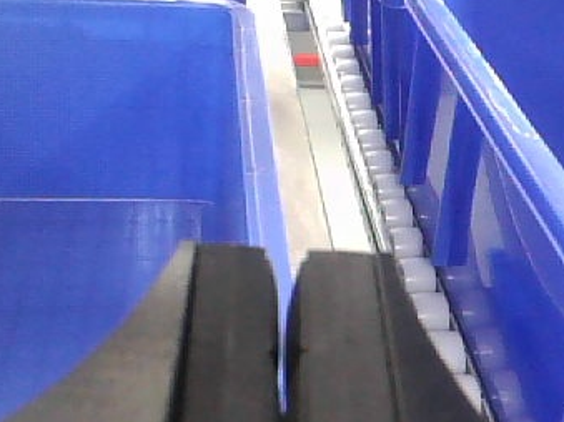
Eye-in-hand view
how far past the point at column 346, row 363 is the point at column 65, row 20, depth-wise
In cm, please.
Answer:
~41.2 cm
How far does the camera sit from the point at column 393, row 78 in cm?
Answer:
~67.5 cm
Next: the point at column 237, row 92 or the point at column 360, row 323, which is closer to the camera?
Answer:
the point at column 360, row 323
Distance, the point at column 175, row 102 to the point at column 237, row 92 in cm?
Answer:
~13.1 cm
